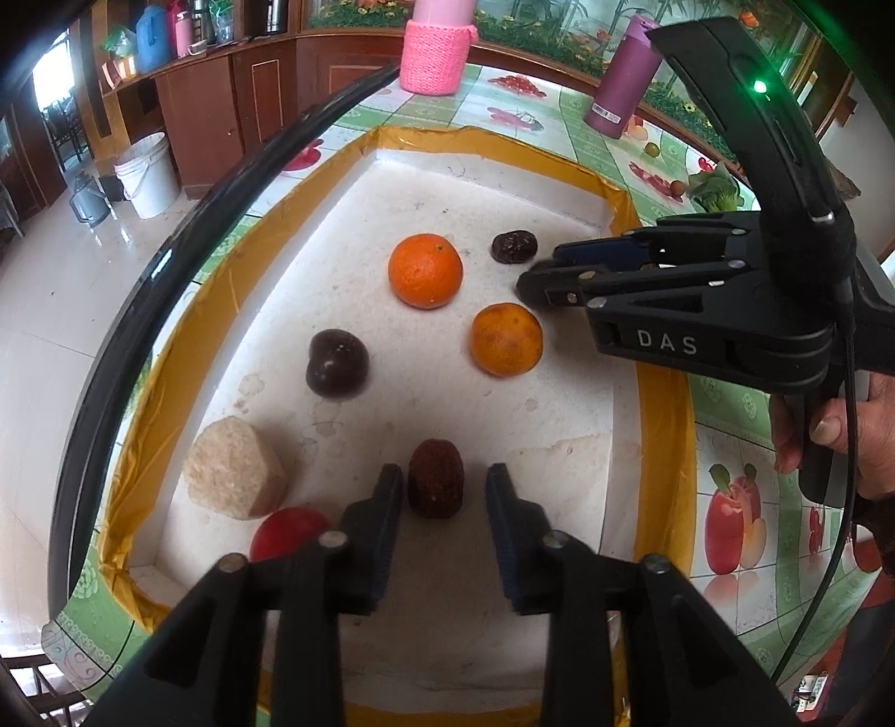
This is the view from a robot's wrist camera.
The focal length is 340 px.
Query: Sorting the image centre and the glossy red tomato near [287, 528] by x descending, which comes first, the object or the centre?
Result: the centre
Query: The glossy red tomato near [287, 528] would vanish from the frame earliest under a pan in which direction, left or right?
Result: right
